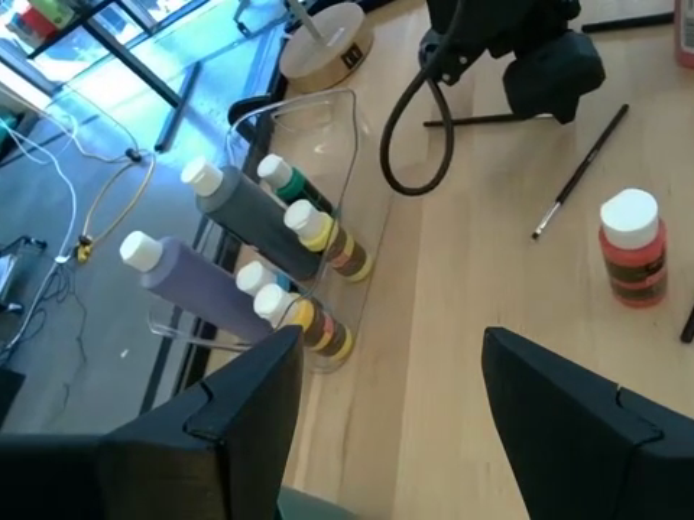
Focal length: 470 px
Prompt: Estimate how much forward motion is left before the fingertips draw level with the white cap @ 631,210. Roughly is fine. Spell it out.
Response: Fifteen centimetres

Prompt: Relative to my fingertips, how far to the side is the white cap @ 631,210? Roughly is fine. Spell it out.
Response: Fourteen centimetres right

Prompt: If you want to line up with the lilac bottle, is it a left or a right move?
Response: Left

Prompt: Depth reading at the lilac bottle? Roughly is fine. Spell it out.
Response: Thirty-nine centimetres

